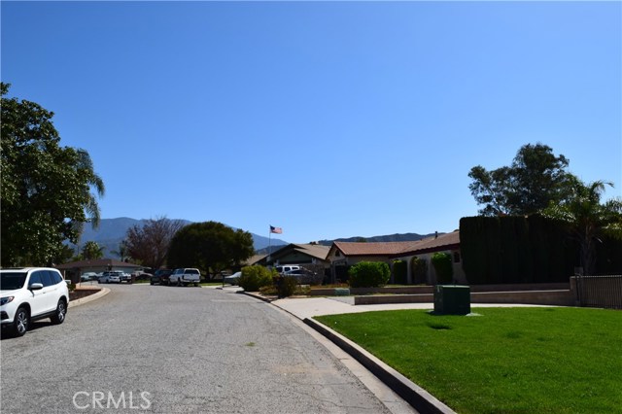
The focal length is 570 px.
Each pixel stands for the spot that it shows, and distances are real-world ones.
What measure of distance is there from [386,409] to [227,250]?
66.8m

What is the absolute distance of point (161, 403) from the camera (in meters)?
7.05

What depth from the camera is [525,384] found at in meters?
7.36

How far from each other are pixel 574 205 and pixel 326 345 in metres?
23.7

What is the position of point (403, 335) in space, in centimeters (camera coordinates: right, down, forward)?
(202, 280, 1235)

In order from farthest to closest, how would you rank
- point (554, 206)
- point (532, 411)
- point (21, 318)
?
1. point (554, 206)
2. point (21, 318)
3. point (532, 411)

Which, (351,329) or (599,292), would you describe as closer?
(351,329)

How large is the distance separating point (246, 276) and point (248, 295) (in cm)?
478

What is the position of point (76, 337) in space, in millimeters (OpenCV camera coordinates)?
(-5621, 3130, 13609)

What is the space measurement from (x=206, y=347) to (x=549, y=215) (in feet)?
84.1

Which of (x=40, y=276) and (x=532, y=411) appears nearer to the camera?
(x=532, y=411)

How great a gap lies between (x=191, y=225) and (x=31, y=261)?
1859 inches

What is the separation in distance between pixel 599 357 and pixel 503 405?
3.63 m

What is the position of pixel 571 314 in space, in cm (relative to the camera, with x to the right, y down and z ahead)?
(768, 316, 1672)

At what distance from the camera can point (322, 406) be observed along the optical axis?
7199 millimetres

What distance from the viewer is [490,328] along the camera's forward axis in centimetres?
1303

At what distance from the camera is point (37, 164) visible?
22.6 meters

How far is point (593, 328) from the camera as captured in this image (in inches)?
504

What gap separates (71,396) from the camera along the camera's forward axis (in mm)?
7445

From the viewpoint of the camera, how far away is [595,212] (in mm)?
31234

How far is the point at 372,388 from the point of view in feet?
27.6

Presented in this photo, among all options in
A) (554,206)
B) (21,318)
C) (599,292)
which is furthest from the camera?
(554,206)
